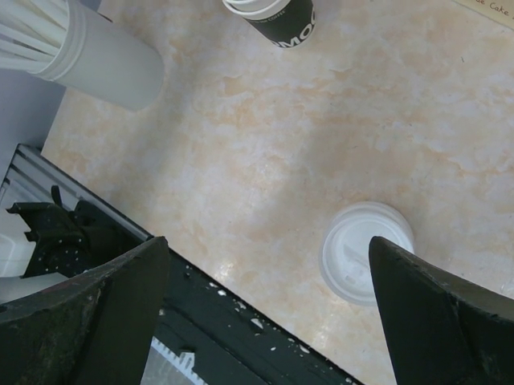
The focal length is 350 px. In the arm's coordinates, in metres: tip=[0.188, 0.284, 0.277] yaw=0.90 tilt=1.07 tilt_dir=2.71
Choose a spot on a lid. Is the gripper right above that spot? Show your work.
Lid: at (369, 220)
Going straight down, the gripper lands at: (358, 246)
Gap right in the picture: about 0.012 m
Gap up in the picture: about 0.025 m
Picture right, in the arm's axes = (cos(yaw), sin(yaw)) = (cos(0.90), sin(0.90)) = (0.622, 0.783)
Picture up, in the arm's axes = (-sin(yaw), cos(yaw)) = (-0.783, 0.622)
Move = gap right * picture right + gap up * picture up = 0.012 * (0.622, 0.783) + 0.025 * (-0.783, 0.622) = (-0.012, 0.025) m
New position = tip + move = (0.188, 0.284) + (-0.012, 0.025) = (0.176, 0.309) m
Distance to move = sqrt((-0.012)^2 + 0.025^2) = 0.028 m
Lined up (within 0.02 m)? 0.028 >= 0.02, so no
